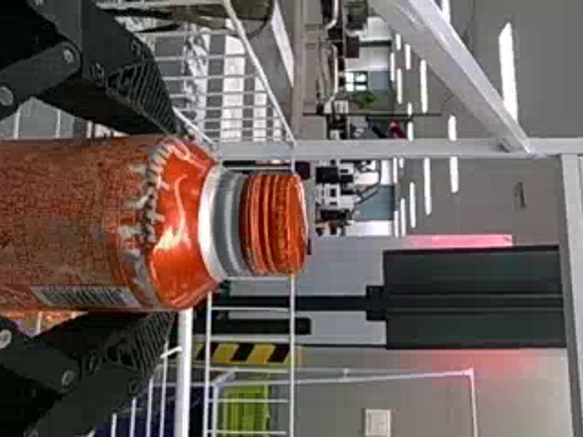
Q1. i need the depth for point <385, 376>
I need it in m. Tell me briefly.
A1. 1.68 metres, roughly.

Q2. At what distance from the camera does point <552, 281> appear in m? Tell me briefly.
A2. It's about 1.19 metres away.

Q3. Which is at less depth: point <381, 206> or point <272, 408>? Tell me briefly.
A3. Point <272, 408>, I think.

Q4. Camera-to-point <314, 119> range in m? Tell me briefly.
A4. It's 7.39 metres away.

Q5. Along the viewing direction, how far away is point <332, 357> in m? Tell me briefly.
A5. The camera is 1.96 metres from point <332, 357>.

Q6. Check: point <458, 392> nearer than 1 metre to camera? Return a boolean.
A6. false

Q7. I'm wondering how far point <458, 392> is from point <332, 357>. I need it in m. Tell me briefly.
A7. They're about 0.61 metres apart.

